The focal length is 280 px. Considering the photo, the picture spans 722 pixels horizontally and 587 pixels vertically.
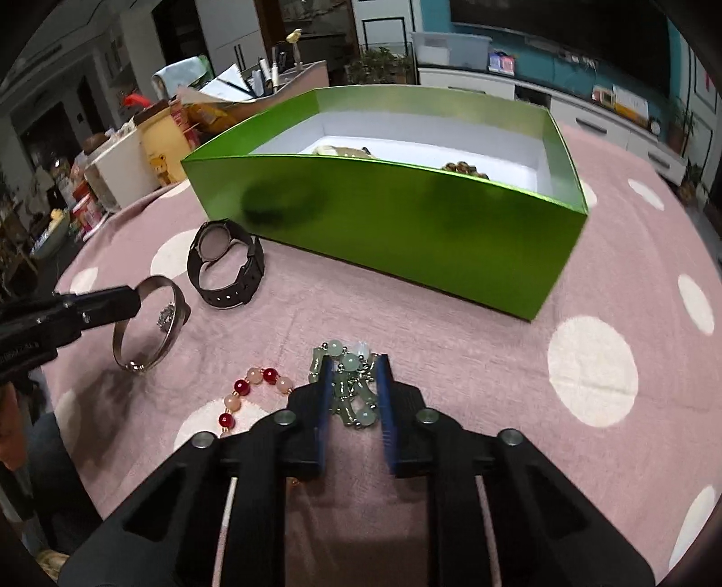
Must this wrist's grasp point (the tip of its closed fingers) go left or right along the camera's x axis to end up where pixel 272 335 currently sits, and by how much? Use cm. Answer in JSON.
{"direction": "left", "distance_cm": 4.9}

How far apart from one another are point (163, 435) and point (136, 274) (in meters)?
0.18

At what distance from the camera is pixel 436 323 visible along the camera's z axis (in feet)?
0.47

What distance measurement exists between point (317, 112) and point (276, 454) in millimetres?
365

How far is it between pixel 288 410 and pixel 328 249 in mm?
115

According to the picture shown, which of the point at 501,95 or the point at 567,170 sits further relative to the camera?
the point at 501,95

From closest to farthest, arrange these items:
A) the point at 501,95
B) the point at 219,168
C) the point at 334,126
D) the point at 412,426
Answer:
1. the point at 412,426
2. the point at 219,168
3. the point at 334,126
4. the point at 501,95

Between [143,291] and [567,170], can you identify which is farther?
[143,291]

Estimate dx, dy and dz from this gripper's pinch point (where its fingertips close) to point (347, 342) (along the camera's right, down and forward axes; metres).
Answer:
(-0.006, -0.011, 0.013)

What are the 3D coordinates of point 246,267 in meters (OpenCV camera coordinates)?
(-0.068, -0.016, 0.162)

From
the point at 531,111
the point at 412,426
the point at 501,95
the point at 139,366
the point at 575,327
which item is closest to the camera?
the point at 412,426

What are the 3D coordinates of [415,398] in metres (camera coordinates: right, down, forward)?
(0.021, 0.037, 0.092)

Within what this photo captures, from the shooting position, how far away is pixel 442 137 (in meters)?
0.26

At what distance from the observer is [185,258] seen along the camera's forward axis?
212 millimetres

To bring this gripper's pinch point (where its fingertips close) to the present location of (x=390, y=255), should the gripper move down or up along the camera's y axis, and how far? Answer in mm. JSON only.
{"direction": "up", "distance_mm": 57}

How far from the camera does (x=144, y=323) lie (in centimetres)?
17.0

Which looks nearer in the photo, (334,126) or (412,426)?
(412,426)

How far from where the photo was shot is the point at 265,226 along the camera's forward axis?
7.56 inches

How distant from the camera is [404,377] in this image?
0.13 meters

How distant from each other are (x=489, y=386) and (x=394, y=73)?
205.9 cm

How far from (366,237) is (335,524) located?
14.3 cm

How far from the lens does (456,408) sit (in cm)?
11.3

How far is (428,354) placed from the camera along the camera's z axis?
13.2 centimetres

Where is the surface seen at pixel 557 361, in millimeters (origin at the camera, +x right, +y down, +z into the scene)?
(105, 36, 116)

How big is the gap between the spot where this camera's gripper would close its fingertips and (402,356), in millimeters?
22

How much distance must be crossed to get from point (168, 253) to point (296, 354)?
0.18 metres

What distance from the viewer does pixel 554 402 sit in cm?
10.3
